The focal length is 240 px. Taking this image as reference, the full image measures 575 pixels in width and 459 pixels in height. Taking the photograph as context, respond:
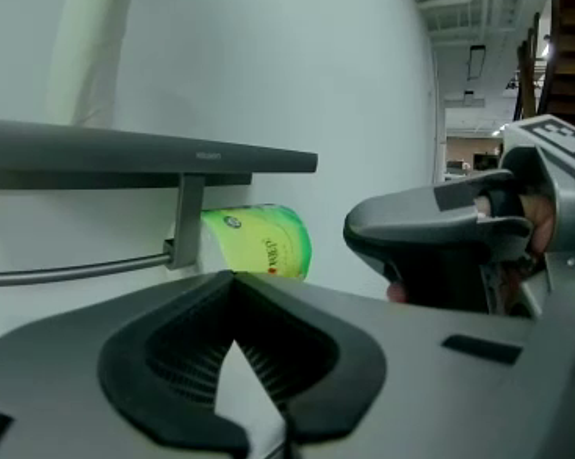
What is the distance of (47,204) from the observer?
12.3 cm

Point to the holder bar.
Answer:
(63, 270)

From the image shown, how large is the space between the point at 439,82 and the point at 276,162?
310.7 centimetres

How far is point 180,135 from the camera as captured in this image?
194 mm

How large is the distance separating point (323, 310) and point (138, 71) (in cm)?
21.3

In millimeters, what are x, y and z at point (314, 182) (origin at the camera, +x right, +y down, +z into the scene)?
(48, -80, 411)

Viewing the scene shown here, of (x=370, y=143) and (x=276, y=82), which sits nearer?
(x=276, y=82)

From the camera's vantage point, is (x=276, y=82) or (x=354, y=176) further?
(x=354, y=176)

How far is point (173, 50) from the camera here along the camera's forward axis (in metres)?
0.155

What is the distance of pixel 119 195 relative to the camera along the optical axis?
168 millimetres

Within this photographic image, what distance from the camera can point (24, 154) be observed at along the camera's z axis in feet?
0.172

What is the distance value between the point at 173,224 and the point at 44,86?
168 millimetres

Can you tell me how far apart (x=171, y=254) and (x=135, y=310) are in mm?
89

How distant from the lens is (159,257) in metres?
0.148

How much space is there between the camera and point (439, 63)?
2100 mm

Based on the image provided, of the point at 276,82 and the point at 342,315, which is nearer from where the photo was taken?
the point at 342,315

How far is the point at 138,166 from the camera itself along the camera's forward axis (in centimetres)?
9.5

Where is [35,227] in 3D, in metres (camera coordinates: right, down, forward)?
(-0.187, 0.013, 0.121)
